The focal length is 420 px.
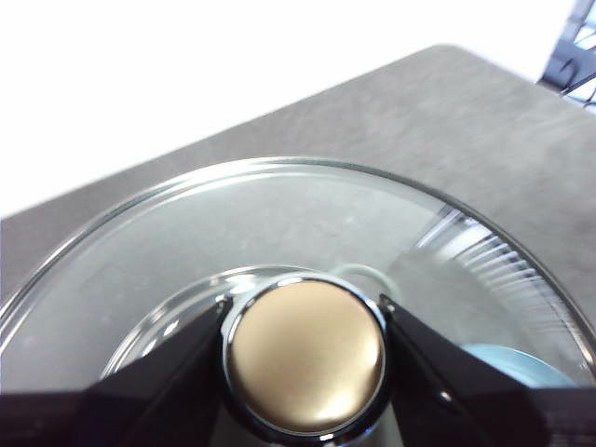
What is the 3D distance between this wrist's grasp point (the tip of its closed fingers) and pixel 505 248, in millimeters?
129

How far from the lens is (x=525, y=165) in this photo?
680mm

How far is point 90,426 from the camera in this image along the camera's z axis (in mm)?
57

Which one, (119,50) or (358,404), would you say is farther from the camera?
(119,50)

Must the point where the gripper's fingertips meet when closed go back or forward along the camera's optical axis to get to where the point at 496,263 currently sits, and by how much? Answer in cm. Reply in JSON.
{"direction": "forward", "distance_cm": 8.7}

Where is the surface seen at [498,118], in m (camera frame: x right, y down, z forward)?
(0.347, -0.189, 0.761)

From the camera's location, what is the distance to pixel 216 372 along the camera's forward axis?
108 millimetres

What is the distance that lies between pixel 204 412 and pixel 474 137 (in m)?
0.724

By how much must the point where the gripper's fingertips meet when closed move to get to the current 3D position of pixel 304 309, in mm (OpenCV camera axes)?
(0, -6, -29)

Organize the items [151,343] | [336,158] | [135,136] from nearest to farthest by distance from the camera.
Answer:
[151,343] → [135,136] → [336,158]

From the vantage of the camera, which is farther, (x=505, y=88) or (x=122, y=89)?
(x=505, y=88)

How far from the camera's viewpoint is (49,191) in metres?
0.597

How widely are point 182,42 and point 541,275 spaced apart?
55.0 cm

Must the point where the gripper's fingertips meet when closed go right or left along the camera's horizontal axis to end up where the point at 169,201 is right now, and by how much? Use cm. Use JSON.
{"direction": "left", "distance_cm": 7.4}

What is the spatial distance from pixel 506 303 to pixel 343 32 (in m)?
0.663

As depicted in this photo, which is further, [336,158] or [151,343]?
[336,158]

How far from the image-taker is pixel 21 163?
1.802 ft

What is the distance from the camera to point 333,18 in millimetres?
725

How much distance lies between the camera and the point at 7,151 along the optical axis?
0.529m

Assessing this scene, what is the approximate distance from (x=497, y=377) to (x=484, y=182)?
0.622m

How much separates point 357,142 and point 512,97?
0.339 meters

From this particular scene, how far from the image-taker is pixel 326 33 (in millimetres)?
735

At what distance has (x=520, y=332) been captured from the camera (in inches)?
8.53

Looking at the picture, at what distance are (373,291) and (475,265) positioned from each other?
0.266m

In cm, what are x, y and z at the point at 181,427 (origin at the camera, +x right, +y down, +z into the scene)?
(-2.6, 4.2, 8.8)

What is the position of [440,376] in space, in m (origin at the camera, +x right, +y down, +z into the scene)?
(0.027, 0.030, 0.084)

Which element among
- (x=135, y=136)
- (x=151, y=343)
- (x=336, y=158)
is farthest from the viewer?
(x=336, y=158)
